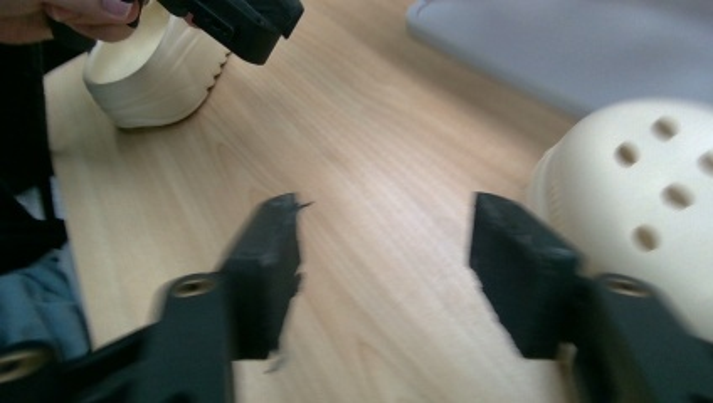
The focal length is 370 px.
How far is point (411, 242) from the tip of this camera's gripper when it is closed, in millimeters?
101

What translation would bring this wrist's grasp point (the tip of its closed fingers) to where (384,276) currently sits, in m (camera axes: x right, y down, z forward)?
(0.007, 0.035, 0.089)

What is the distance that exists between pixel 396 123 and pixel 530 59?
4.21 inches

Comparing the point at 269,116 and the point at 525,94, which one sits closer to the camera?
the point at 525,94

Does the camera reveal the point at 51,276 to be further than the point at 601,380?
Yes

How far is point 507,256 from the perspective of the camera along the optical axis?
80mm

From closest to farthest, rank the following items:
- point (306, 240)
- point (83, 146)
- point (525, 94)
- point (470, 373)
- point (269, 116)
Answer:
1. point (470, 373)
2. point (306, 240)
3. point (525, 94)
4. point (269, 116)
5. point (83, 146)

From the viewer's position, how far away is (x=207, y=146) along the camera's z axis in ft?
0.929

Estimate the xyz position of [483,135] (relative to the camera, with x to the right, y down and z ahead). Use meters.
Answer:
(0.085, -0.044, 0.242)

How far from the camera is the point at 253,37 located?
0.187 meters

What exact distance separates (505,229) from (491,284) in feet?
0.051

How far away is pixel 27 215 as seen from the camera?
10.73 inches

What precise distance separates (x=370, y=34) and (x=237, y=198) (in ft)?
0.628

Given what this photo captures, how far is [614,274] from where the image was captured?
0.234 ft

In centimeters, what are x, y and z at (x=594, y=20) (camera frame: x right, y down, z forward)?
(17.9, -13.5, 27.1)

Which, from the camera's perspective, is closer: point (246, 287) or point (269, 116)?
point (246, 287)

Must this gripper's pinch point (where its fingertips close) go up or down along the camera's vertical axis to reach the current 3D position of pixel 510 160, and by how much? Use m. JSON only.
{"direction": "up", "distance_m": 0.032}

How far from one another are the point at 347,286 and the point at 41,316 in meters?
0.176

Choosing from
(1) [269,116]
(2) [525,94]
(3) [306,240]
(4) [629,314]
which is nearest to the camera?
(4) [629,314]

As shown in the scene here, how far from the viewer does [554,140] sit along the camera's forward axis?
23.0 cm

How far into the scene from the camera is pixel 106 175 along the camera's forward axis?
287 millimetres

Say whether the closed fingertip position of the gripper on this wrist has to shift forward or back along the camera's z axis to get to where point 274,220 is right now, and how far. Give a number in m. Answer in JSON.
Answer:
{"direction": "back", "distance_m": 0.028}

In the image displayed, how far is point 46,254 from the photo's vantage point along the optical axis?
0.822 feet

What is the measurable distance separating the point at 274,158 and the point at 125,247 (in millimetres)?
116

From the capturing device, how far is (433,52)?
0.976ft

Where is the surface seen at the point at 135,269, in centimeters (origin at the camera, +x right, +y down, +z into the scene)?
(-14.1, 4.4, 23.3)
